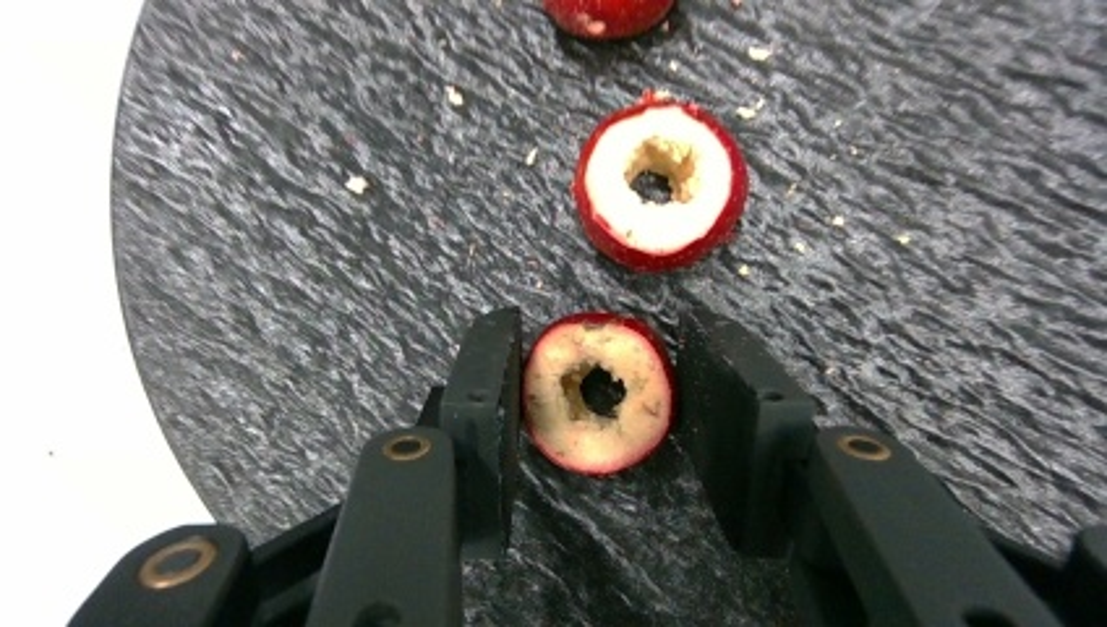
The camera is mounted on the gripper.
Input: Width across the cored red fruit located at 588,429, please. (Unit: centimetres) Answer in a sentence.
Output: That'd be about 2.2 cm.
